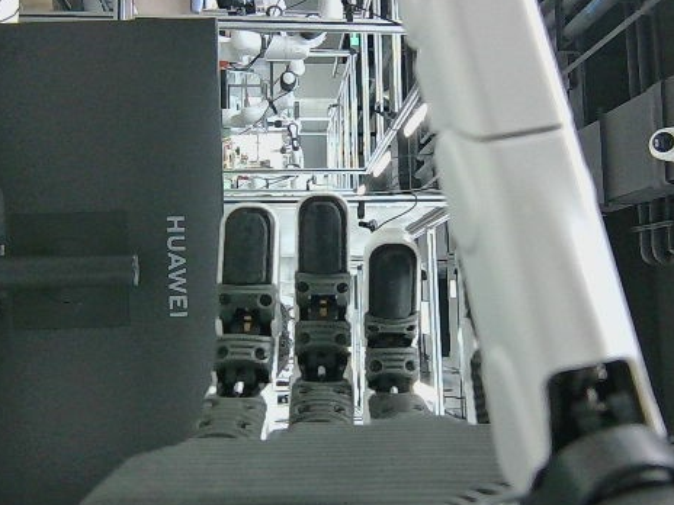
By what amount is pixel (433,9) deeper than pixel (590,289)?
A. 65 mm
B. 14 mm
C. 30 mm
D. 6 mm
A. 65 mm

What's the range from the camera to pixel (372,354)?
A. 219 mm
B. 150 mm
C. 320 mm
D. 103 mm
A. 219 mm

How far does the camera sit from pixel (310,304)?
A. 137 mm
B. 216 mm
B. 216 mm

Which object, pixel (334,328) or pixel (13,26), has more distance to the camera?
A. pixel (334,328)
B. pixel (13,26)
B. pixel (13,26)

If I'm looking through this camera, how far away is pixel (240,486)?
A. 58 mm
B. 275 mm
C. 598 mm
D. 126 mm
D. 126 mm

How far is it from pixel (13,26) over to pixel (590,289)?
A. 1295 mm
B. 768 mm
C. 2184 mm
B. 768 mm

